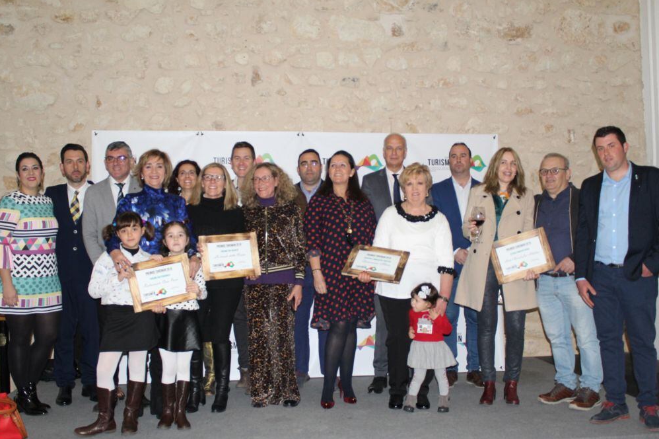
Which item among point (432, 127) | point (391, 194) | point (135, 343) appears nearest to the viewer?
point (135, 343)

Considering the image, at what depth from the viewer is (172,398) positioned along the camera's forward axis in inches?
126

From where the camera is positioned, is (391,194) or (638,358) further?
(391,194)

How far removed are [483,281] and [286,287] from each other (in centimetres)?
130

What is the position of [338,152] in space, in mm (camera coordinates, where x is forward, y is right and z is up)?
(3721, 61, 458)

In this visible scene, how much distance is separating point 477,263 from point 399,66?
7.30 feet

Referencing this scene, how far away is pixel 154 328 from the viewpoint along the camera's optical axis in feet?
10.3

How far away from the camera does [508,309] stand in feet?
11.7

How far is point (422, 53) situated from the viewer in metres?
5.03

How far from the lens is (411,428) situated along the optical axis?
125 inches

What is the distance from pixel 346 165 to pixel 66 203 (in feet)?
6.47

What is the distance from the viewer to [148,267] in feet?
10.0

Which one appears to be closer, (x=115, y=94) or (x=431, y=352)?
(x=431, y=352)

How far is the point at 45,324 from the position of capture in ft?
11.7

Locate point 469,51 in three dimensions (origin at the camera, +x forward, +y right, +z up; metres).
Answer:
(5.08, 1.30, 1.56)

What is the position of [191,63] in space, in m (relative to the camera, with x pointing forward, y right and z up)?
(4.78, -1.22, 1.37)

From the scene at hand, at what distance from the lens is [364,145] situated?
4820mm

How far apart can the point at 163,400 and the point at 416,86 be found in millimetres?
3424

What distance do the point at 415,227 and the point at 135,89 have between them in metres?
2.81

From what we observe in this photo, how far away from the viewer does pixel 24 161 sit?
354cm

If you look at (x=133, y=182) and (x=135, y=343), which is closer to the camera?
(x=135, y=343)

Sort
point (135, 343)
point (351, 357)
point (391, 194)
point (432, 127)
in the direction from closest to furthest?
1. point (135, 343)
2. point (351, 357)
3. point (391, 194)
4. point (432, 127)

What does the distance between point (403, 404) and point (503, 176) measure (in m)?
1.64
